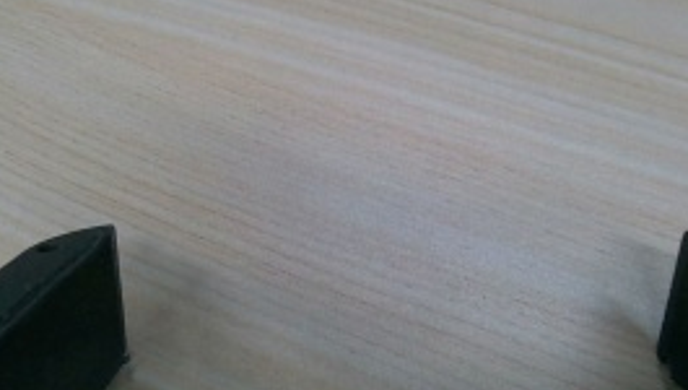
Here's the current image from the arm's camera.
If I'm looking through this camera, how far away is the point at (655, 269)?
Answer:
About 10.7 centimetres from the camera.
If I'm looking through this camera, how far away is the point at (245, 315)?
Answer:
That's 10.2 centimetres.
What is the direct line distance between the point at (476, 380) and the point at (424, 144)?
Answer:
approx 4.8 centimetres
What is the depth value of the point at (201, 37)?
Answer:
It's roughly 13.1 centimetres from the lens.
